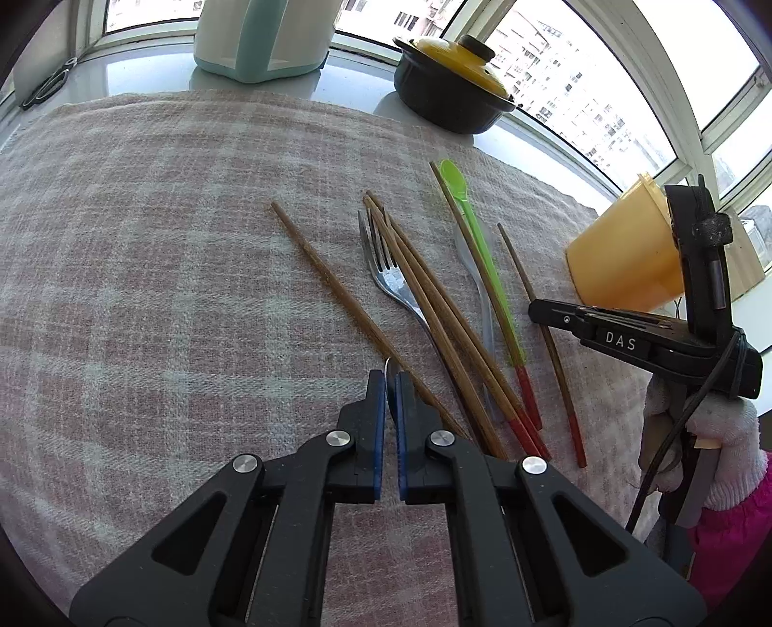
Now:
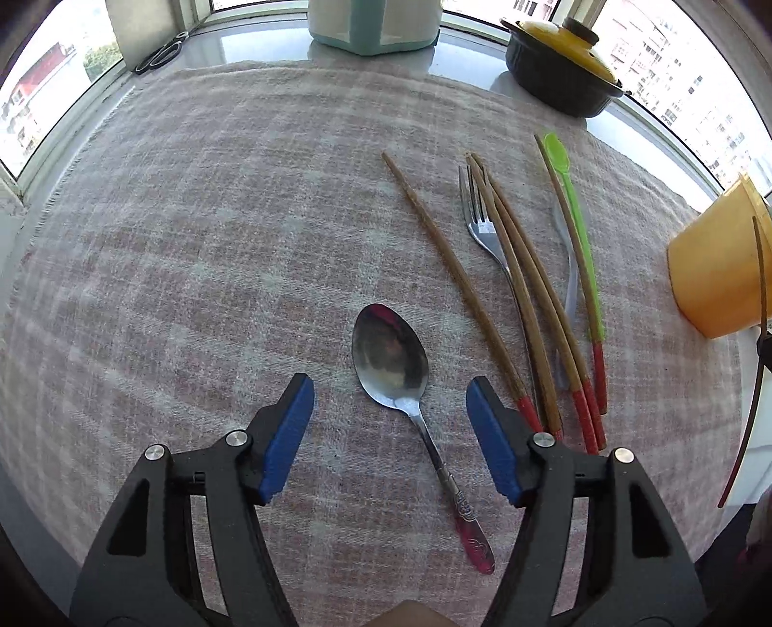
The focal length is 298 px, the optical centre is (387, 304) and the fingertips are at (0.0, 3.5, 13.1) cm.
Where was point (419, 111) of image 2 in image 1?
[306, 146]
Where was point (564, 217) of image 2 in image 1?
[468, 247]
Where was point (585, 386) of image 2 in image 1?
[518, 411]
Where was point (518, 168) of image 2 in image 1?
[415, 200]
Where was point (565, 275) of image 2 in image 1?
[477, 307]
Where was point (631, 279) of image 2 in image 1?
[538, 293]
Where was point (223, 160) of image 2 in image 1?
[98, 224]
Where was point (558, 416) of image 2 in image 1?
[500, 446]
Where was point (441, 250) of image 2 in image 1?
[350, 310]
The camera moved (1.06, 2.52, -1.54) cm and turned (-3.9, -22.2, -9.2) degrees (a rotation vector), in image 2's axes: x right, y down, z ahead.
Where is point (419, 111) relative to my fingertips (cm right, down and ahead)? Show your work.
Same point in image 1: (306, 146)
Lens distortion: too large to triangulate
Depth by eye: about 21.3 cm
Right of the camera: about 2.7 cm
Down from the camera: about -16.4 cm
Offset = (right, down, depth) - fingertips = (2.7, -16.4, 21.3) - (0.0, 3.5, 13.1) = (2.7, -19.9, 8.2) cm
Between the fingers? no
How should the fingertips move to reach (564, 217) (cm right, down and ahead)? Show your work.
Same point in image 1: (468, 247)
Lens distortion: too large to triangulate
Depth by eye: about 18.1 cm
Right of the camera: about 12.8 cm
Down from the camera: about -6.3 cm
Offset = (right, down, depth) - fingertips = (12.8, -6.3, 18.1) - (0.0, 3.5, 13.1) = (12.8, -9.8, 5.0) cm
Between the fingers? no
